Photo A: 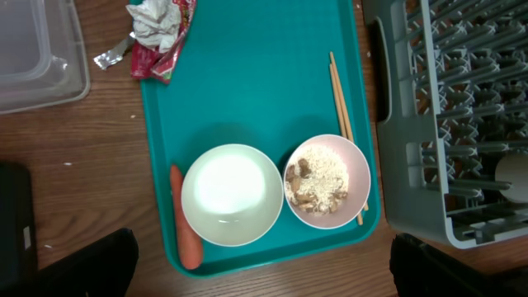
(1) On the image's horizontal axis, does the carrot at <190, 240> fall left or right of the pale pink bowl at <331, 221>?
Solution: left
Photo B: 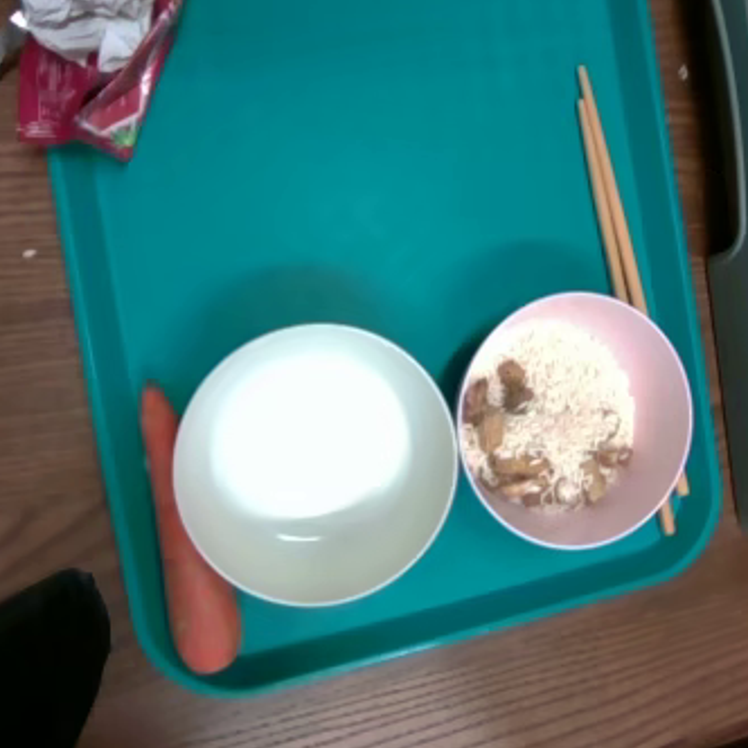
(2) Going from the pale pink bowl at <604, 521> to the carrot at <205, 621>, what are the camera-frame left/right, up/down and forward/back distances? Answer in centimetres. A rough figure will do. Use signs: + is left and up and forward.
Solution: 18, -3, -4
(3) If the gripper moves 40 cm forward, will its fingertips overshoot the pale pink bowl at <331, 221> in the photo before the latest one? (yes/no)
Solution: yes
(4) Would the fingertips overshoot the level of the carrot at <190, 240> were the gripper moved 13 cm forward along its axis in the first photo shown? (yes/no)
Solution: no
